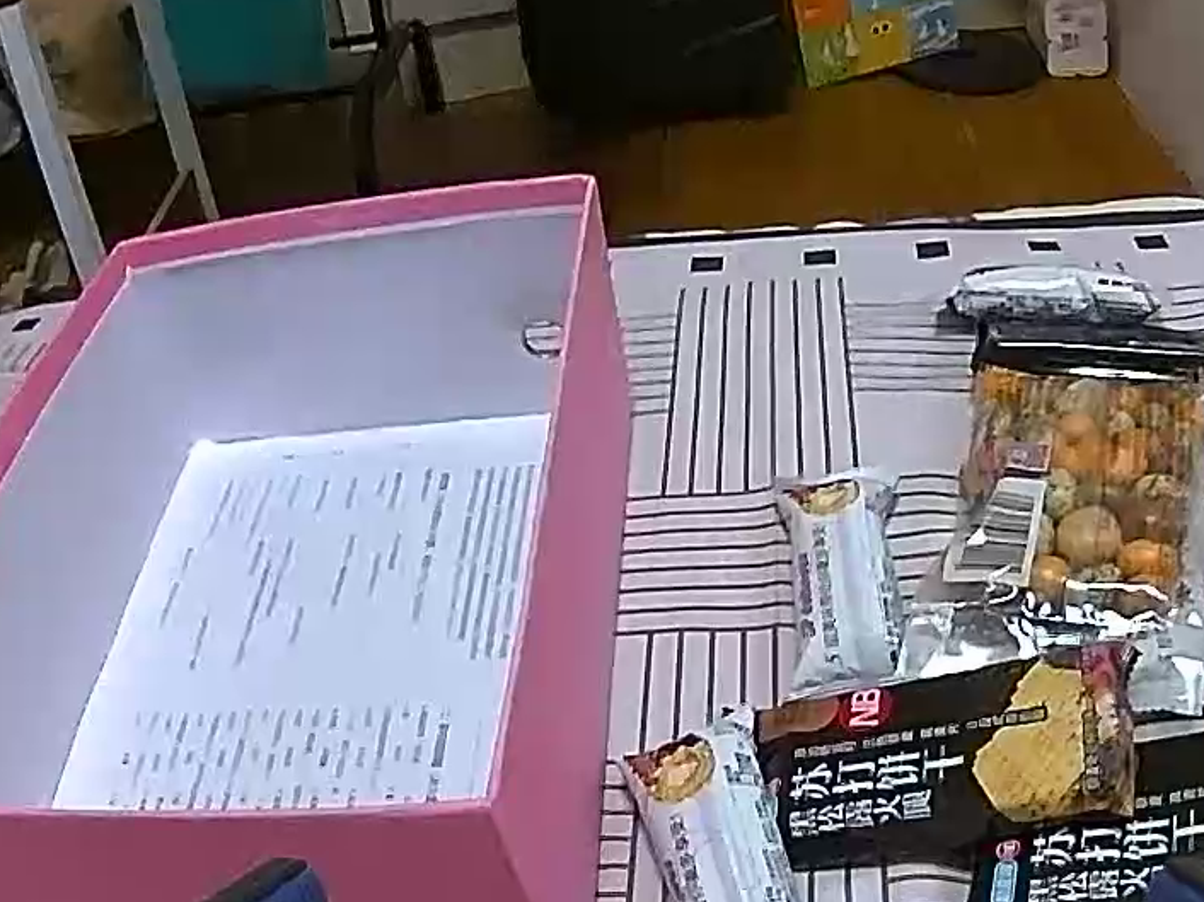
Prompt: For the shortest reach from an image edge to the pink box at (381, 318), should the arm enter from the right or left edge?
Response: Left.

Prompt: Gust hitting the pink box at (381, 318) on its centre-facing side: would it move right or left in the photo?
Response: Left.

